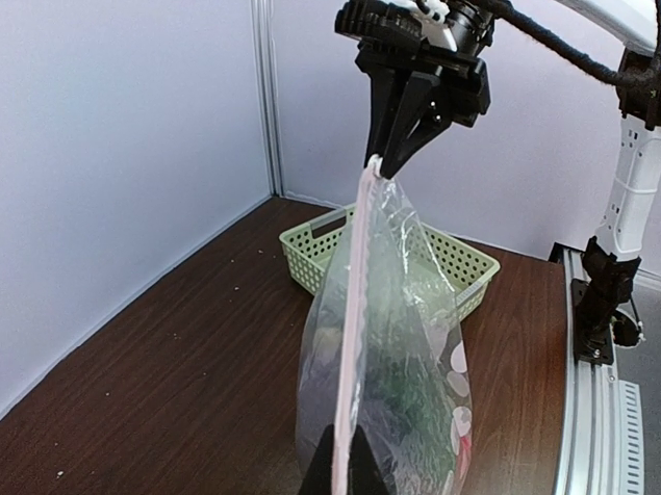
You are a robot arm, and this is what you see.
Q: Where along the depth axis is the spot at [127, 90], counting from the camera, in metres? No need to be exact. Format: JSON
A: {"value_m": 0.49}
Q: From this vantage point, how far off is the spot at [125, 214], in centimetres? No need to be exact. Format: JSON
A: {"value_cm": 55}
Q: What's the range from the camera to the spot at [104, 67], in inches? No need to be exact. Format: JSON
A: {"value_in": 17}
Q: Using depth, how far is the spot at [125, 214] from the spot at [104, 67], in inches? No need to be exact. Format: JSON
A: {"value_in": 10}
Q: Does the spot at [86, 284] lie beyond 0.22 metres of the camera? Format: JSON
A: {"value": true}
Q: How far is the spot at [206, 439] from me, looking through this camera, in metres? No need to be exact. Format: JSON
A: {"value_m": 0.35}
